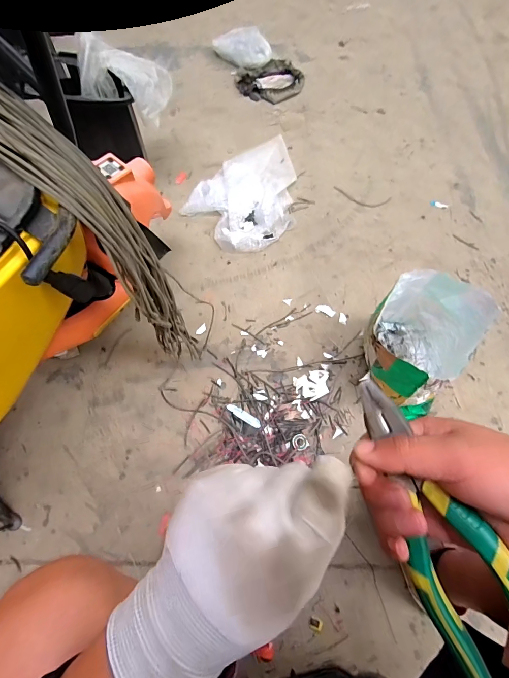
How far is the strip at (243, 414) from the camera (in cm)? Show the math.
Opposite edges: (225, 405), (260, 427)
True size ≈ 9.6 cm
Size in the image = sqrt((260 - 225)^2 + (427 - 405)^2) = 41 px
Focal length ≈ 340 px
Depth = focal length * true size / size in the image = 340 * 9.6 / 41 = 79.6 cm
